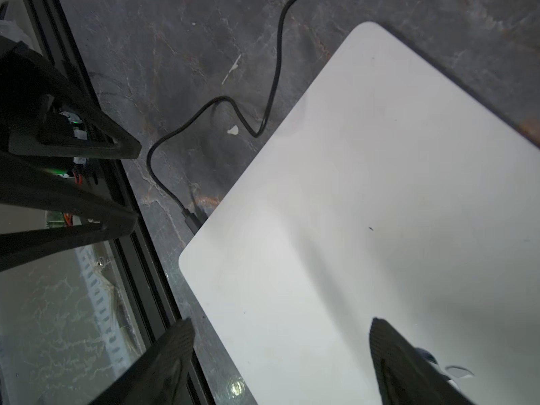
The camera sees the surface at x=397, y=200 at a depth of 11.7 centimetres.
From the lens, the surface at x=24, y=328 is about 39.2 centimetres away.
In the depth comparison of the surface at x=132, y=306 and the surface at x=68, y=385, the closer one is the surface at x=132, y=306.
